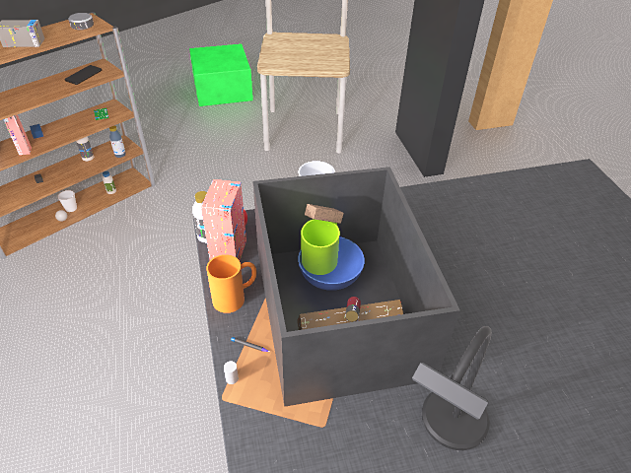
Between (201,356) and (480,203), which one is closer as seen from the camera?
(480,203)

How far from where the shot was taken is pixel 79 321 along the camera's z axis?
2023mm

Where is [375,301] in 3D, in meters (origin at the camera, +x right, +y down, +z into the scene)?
(0.131, 0.142, 1.182)

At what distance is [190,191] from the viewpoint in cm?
257.9

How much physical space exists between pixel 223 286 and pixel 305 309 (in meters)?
0.187

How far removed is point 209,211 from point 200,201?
11.0cm

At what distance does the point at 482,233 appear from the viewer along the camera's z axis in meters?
1.351

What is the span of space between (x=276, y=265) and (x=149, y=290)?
3.492ft

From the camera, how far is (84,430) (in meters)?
1.722

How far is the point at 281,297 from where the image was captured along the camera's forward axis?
1.185 meters

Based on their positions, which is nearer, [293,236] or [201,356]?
[293,236]

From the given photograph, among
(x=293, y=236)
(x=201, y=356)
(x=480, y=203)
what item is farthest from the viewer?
(x=201, y=356)

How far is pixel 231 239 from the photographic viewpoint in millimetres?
1181

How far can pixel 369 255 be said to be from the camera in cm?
128.0

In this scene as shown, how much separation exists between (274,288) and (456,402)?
1.254 ft

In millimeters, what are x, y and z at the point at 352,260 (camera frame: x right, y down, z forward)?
(85, 55, 1236)

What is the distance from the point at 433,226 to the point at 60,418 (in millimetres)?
1340

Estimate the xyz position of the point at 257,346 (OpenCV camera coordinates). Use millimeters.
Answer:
(-116, 222, 1085)

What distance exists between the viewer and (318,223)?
3.833ft

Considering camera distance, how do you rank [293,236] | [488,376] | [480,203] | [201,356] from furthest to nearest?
[201,356] → [480,203] → [293,236] → [488,376]

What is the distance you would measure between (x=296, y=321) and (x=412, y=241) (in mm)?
298

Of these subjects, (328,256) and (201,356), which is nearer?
(328,256)

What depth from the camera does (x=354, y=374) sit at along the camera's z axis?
3.187ft
